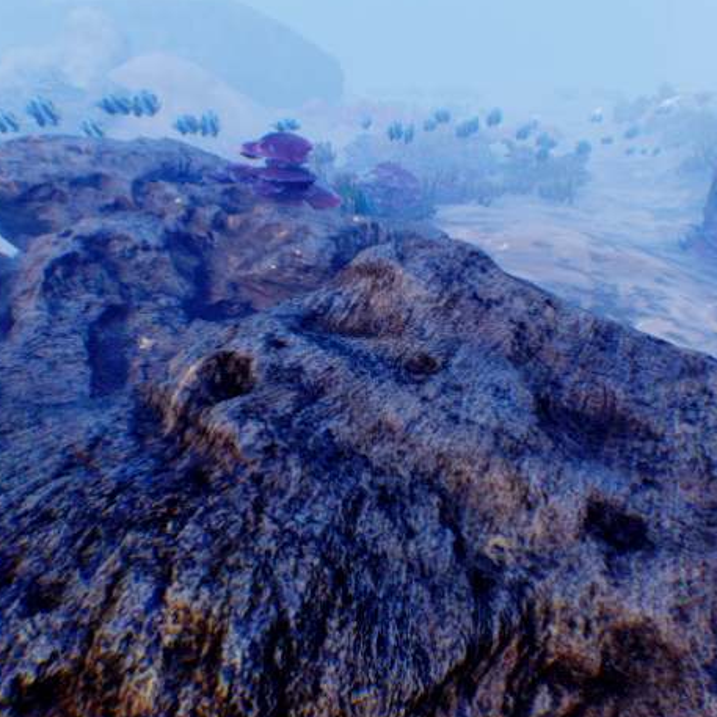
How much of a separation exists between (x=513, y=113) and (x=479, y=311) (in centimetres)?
3548

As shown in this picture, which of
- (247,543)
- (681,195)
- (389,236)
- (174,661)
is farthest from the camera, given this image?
(681,195)

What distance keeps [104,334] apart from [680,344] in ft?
20.2

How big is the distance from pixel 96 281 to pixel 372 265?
9.87ft

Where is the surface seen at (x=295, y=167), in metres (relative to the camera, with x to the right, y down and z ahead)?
(-0.74, -2.28, 5.87)

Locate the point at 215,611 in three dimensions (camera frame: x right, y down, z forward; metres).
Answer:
(-0.35, 0.62, 1.28)

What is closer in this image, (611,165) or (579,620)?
(579,620)

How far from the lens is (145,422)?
215 centimetres

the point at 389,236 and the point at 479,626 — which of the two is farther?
the point at 389,236

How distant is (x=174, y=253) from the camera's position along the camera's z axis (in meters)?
5.10

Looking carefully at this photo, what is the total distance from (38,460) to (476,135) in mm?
21415

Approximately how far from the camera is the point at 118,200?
18.0 ft

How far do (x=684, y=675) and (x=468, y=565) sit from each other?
80 centimetres

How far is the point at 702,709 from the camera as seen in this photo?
162 cm

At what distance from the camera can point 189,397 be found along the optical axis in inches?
81.3

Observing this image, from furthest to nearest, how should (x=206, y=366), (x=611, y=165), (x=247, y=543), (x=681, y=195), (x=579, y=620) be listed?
1. (x=611, y=165)
2. (x=681, y=195)
3. (x=206, y=366)
4. (x=579, y=620)
5. (x=247, y=543)

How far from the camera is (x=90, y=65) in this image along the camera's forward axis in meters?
23.0

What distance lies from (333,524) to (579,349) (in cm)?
173

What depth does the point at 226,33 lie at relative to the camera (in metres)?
28.9

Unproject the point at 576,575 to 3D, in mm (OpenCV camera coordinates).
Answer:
(752, 740, 1739)

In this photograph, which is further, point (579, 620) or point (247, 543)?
point (579, 620)

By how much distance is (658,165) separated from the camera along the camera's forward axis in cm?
1907

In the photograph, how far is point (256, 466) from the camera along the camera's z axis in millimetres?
1686
